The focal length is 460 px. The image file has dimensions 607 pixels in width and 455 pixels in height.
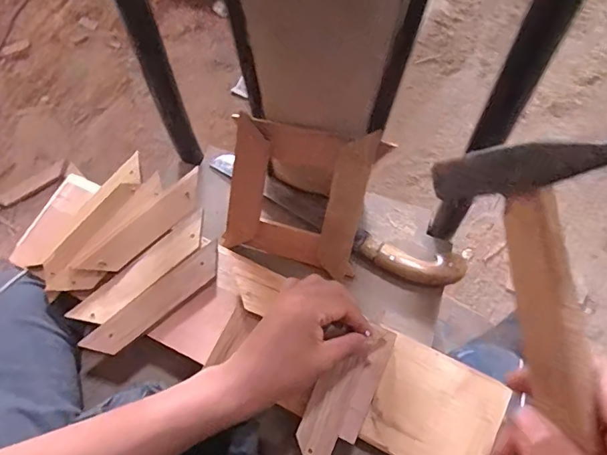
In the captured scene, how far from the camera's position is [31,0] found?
1.290 meters

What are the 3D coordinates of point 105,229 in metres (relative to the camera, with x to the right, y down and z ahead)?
(-0.218, 0.002, 0.510)

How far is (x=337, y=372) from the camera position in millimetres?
441

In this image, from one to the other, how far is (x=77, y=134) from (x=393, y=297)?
36.99 inches

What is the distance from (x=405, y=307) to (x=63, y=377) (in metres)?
0.374

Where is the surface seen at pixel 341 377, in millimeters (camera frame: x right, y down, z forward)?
(36, 143, 440)

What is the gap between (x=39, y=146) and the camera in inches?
44.96

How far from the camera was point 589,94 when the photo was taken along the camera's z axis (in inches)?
43.57

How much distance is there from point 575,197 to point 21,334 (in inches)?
42.32

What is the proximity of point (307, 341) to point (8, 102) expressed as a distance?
1.176 m

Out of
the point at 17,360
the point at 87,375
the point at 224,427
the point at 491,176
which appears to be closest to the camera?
the point at 491,176

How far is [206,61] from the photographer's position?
1.171m

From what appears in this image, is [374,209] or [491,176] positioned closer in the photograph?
[491,176]

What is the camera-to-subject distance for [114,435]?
12.99 inches

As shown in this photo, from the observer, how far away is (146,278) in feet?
1.616

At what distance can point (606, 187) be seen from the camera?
1.040 metres

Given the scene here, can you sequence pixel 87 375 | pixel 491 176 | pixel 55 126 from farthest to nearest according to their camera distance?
pixel 55 126, pixel 87 375, pixel 491 176

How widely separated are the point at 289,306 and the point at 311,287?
0.138 ft

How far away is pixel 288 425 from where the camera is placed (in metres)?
0.461

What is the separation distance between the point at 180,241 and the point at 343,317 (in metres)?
0.204

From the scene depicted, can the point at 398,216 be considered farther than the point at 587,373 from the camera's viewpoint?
Yes

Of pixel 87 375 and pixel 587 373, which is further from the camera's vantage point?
pixel 87 375

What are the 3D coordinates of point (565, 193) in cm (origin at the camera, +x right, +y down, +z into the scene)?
(58.1, -7.5, 102.7)
